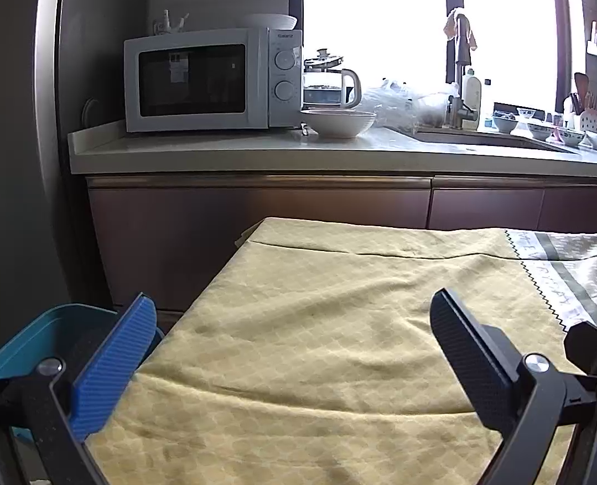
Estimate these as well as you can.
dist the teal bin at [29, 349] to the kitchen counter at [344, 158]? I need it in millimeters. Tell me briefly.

Looks like 586 mm.

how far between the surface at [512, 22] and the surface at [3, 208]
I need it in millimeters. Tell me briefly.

~1957 mm

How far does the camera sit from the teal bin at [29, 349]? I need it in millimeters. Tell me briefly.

Somewhere near 295 mm.

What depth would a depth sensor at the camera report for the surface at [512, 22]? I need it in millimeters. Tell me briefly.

About 1094 mm.

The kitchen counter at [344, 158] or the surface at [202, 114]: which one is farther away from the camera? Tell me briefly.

The surface at [202, 114] is deeper.

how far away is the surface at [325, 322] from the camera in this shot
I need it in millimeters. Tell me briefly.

Approximately 292 mm.

